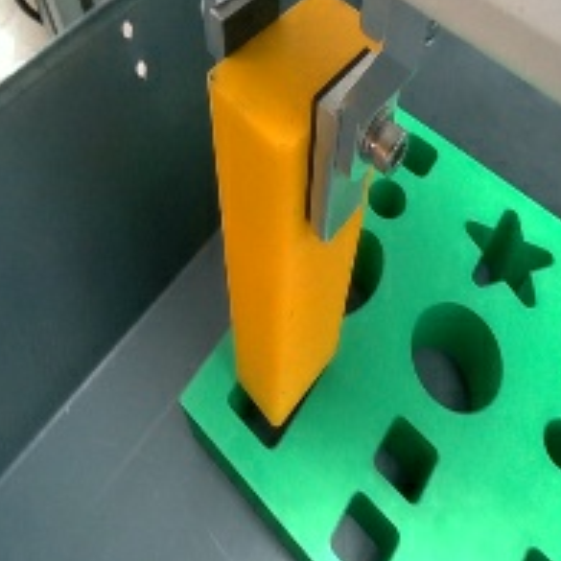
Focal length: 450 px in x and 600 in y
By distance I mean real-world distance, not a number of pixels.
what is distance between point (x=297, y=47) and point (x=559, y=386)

223 millimetres

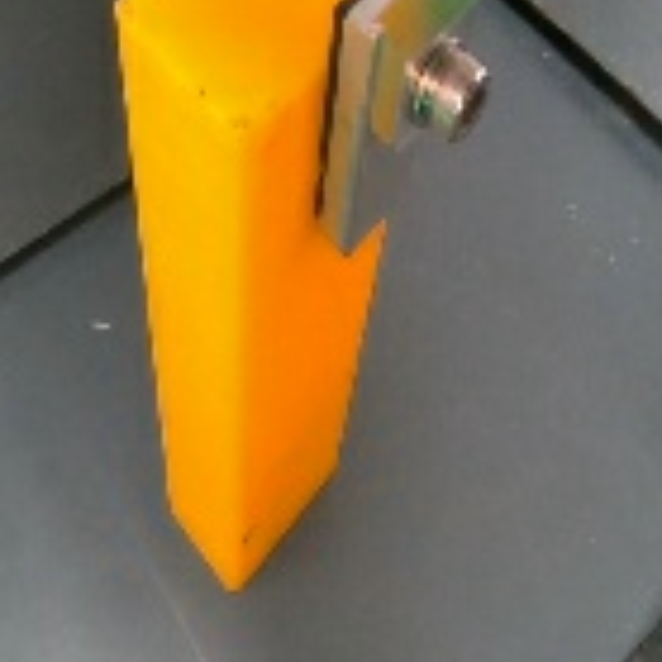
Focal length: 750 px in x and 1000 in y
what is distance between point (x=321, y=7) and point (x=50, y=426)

166 millimetres

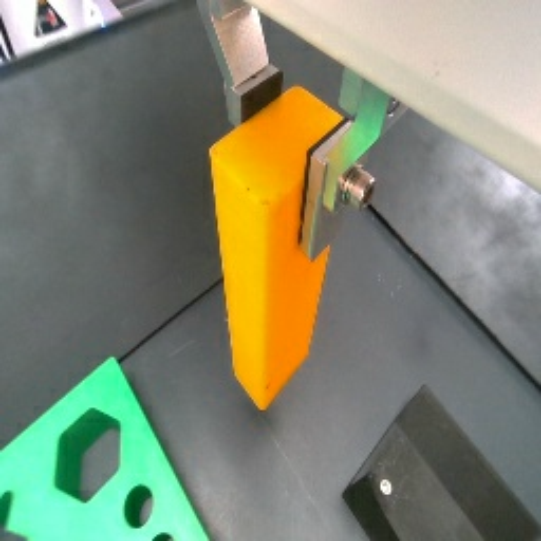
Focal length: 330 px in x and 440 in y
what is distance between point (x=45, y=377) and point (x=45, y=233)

99 millimetres

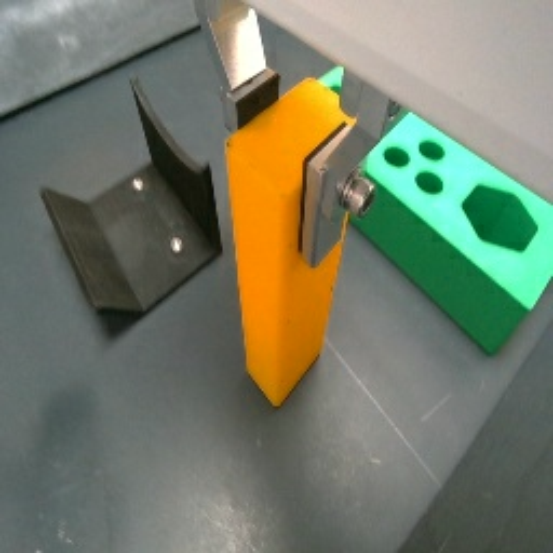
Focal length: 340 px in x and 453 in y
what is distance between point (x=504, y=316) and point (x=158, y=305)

256 millimetres

